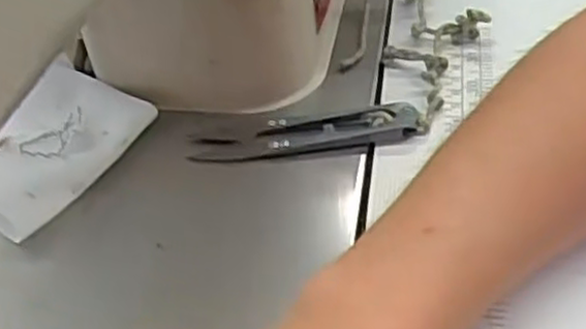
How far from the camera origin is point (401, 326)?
0.23 m

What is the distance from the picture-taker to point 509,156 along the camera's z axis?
0.905ft

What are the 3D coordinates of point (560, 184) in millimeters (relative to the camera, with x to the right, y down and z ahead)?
(94, 7, 276)

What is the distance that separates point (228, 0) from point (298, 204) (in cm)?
9.4

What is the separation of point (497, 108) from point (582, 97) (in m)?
0.03

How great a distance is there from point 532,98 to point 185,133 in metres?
0.16

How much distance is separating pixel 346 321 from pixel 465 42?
0.22m

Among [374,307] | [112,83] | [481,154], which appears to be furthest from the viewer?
[112,83]

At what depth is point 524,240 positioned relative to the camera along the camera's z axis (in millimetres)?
265

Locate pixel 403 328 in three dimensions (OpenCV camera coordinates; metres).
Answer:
(0.033, 0.048, 0.234)

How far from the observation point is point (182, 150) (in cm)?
36.1

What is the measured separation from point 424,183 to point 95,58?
18.3 centimetres

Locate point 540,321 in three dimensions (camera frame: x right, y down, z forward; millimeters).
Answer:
(89, 56, 285)

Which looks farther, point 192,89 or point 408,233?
point 192,89

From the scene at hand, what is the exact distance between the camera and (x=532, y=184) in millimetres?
271

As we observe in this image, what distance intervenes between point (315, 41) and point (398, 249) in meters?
0.16

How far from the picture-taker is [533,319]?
0.935 feet

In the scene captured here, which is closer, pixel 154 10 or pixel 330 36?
pixel 154 10

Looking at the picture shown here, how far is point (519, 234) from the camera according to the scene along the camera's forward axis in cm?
26.3

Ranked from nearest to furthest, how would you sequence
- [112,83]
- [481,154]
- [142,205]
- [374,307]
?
[374,307] < [481,154] < [142,205] < [112,83]

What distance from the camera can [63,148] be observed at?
34.6cm

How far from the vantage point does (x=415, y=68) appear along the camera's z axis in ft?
1.28

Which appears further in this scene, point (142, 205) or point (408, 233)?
point (142, 205)
